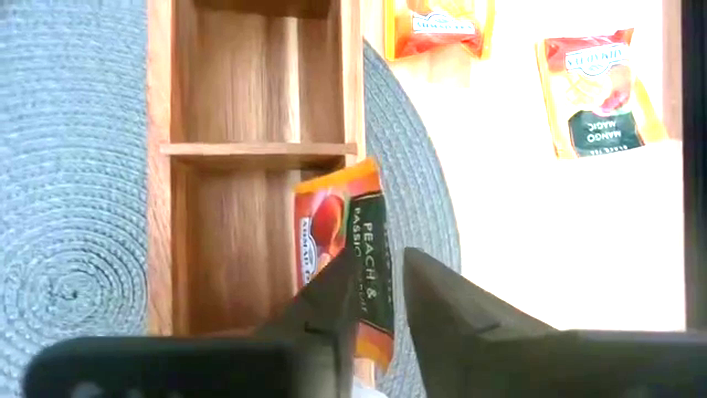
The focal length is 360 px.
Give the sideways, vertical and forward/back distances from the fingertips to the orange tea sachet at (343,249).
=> left 1.2 centimeters, then up 0.8 centimeters, then back 0.6 centimeters
